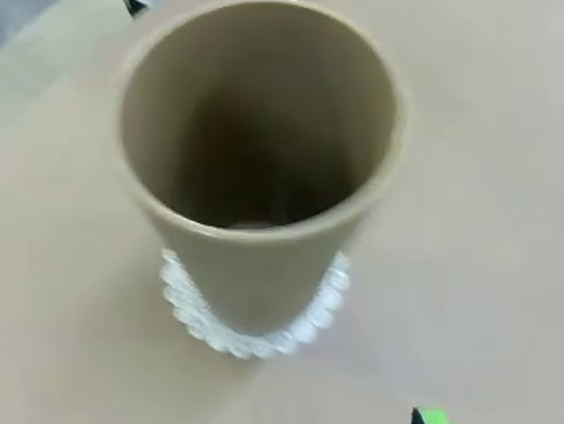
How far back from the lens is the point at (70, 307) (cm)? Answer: Depth: 29.1 cm.
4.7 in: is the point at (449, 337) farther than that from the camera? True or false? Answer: True.
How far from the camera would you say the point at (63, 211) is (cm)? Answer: It's roughly 31.5 cm from the lens.
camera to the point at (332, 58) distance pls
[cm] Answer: It's roughly 18.5 cm from the lens.
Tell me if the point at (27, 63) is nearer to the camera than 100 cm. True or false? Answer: False.
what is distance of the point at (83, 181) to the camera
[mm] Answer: It's roughly 324 mm from the lens.
